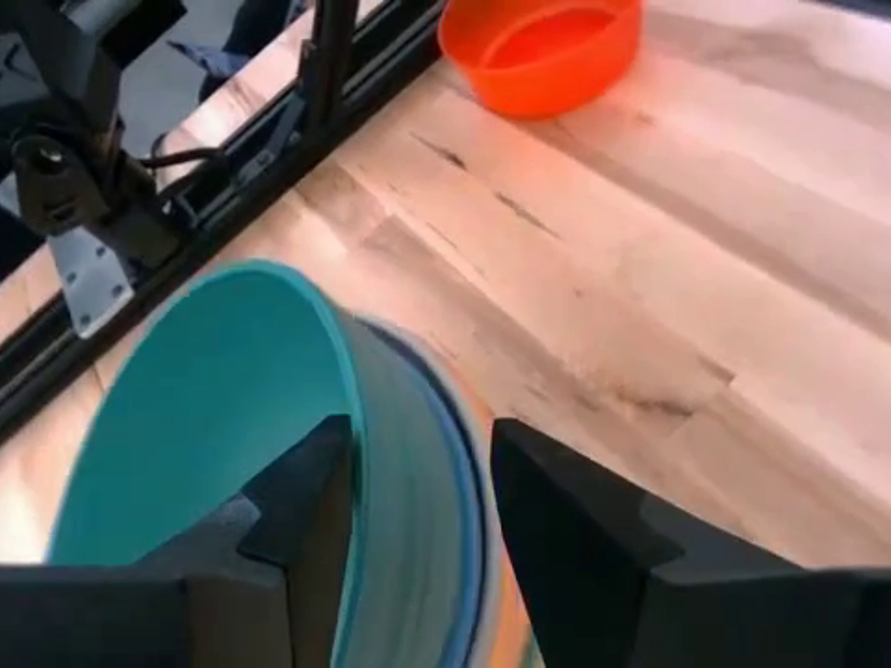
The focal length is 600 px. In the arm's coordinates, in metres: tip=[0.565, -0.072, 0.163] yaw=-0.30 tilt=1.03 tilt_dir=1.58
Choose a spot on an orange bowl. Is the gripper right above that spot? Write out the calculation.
Orange bowl: at (522, 47)
Spot straight below the gripper: (591, 602)
Offset right in the image ≈ 0.027 m (as if seen from straight overhead; perspective puts the point's pixel left of the landing spot)
Offset up in the image ≈ 0.329 m
Image right, in the arm's axes = (cos(yaw), sin(yaw)) = (cos(-0.30), sin(-0.30)) = (0.955, -0.296)
Image up, in the arm's axes = (-sin(yaw), cos(yaw)) = (0.296, 0.955)
Move = offset right × image right + offset up × image up = 0.027 × (0.955, -0.296) + 0.329 × (0.296, 0.955) = (0.123, 0.306) m
Target = tip + move = (0.565, -0.072) + (0.123, 0.306) = (0.688, 0.234) m
Length of the move = √(0.123² + 0.306²) = 0.330 m
Lined up (within 0.02 m)? 0.330 ≥ 0.02, so no
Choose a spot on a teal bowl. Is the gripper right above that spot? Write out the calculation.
Teal bowl: at (253, 360)
Spot straight below the gripper: (591, 602)
Offset right in the image ≈ -0.067 m
Offset up in the image ≈ 0.054 m
Image right, in the arm's axes = (cos(yaw), sin(yaw)) = (cos(-0.30), sin(-0.30)) = (0.955, -0.296)
Image up, in the arm's axes = (-sin(yaw), cos(yaw)) = (0.296, 0.955)
Move = offset right × image right + offset up × image up = -0.067 × (0.955, -0.296) + 0.054 × (0.296, 0.955) = (-0.048, 0.071) m
Target = tip + move = (0.565, -0.072) + (-0.048, 0.071) = (0.517, -0.001) m
Length of the move = √((-0.048)² + 0.071²) = 0.086 m
Lined up (within 0.02 m)? 0.086 ≥ 0.02, so no
